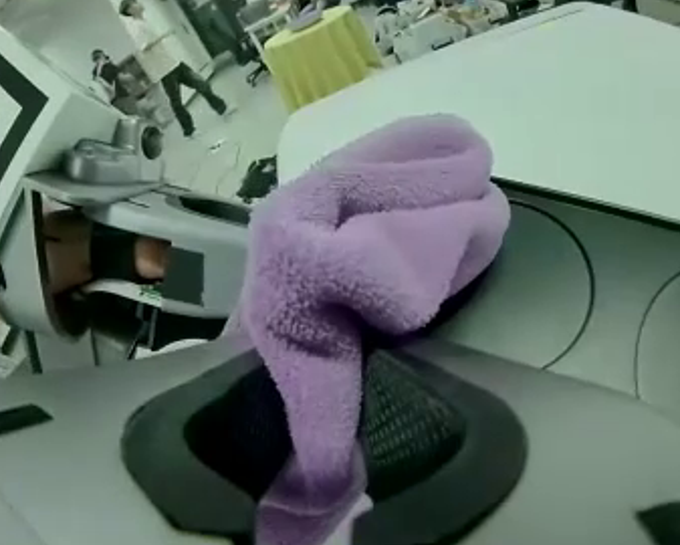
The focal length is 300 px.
From the lens, the point at x=156, y=107 is about 12.9 ft away.
The range from the camera to the point at x=442, y=13 is 5.1 ft.
Along the camera's viewing axis, the point at x=354, y=41 is 4.6 ft out.
Measured from the camera, the farther of the point at x=218, y=61 and the point at x=319, y=281 is the point at x=218, y=61.
The z-distance from the camera to the point at x=208, y=176 is 7.7 ft.
The point at x=75, y=45 appears at a camera distance of 9.7 ft.
Between the point at x=218, y=61 and the point at x=319, y=281, the distance is 21.6 ft.
